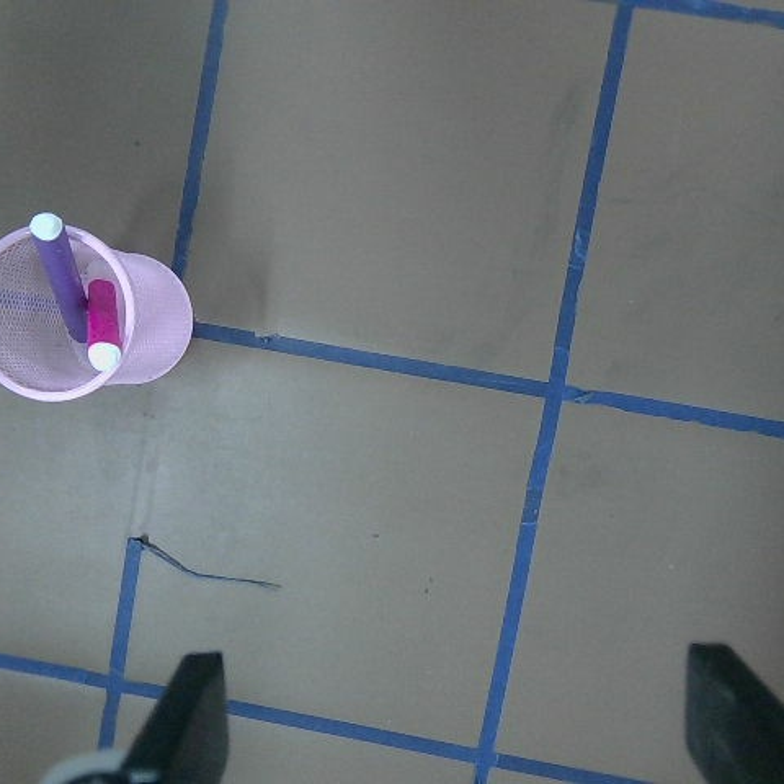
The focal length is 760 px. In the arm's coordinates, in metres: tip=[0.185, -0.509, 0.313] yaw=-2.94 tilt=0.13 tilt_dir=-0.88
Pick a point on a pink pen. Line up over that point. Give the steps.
Pink pen: pixel (103, 317)
Going straight down, the gripper lands at: (448, 484)
Offset right in the image ≈ -0.177 m
Offset up in the image ≈ 0.102 m
Image right, in the arm's axes = (cos(yaw), sin(yaw)) = (cos(-2.94), sin(-2.94)) = (-0.980, -0.200)
Image up, in the arm's axes = (-sin(yaw), cos(yaw)) = (0.200, -0.980)
Move = offset right · image right + offset up · image up = -0.177 · (-0.980, -0.200) + 0.102 · (0.200, -0.980) = (0.194, -0.065) m
New position = tip + move = (0.185, -0.509) + (0.194, -0.065) = (0.379, -0.574) m
Distance to move = √(0.194² + (-0.065)²) = 0.205 m
Lined up before the move (within 0.02 m)? 0.205 ≥ 0.02, so no
